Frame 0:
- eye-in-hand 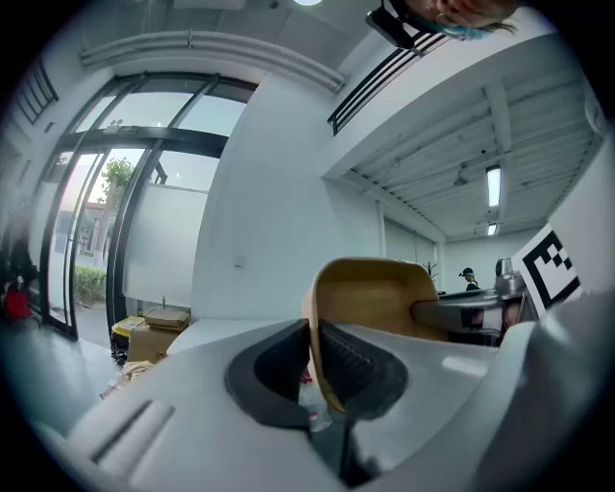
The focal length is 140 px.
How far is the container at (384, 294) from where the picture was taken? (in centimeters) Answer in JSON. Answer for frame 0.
{"estimate_cm": 16}
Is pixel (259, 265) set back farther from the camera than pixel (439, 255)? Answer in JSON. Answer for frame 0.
{"estimate": false}
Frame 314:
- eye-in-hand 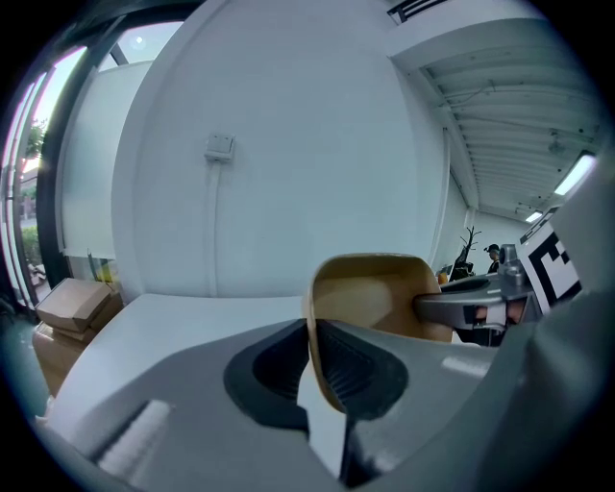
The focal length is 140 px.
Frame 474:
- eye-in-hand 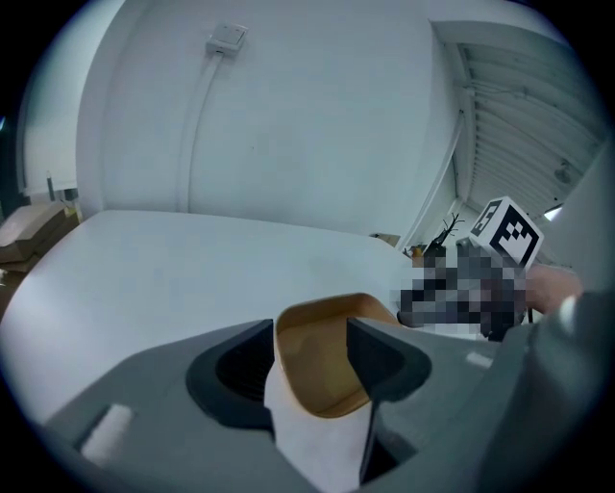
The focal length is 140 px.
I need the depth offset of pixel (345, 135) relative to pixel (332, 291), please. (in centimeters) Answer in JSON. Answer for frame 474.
{"estimate_cm": 19}
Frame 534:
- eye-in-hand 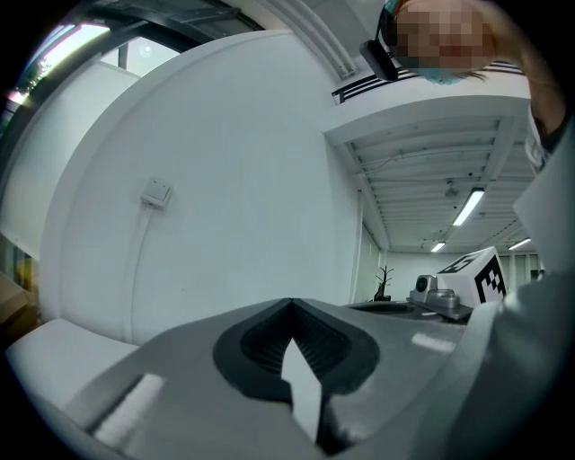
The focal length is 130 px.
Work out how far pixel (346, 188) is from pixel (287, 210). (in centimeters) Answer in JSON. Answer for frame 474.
{"estimate_cm": 29}
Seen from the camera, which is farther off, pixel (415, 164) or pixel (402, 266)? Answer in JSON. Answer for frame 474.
{"estimate": "pixel (415, 164)"}
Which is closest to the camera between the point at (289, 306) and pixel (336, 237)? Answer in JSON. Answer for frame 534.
{"estimate": "point at (289, 306)"}
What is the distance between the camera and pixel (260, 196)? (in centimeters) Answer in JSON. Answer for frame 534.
{"estimate_cm": 62}
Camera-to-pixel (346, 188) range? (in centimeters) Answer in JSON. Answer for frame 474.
{"estimate_cm": 61}
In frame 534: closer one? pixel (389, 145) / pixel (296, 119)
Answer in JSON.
{"estimate": "pixel (296, 119)"}
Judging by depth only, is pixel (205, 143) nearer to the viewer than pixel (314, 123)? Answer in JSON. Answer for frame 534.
{"estimate": true}
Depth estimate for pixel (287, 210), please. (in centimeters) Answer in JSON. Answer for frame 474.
{"estimate_cm": 52}
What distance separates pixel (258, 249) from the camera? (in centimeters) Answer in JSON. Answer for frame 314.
{"estimate_cm": 50}
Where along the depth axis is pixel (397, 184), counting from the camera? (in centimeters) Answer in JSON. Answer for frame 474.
{"estimate_cm": 81}
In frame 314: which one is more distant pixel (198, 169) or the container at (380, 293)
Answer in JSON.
{"estimate": "pixel (198, 169)"}
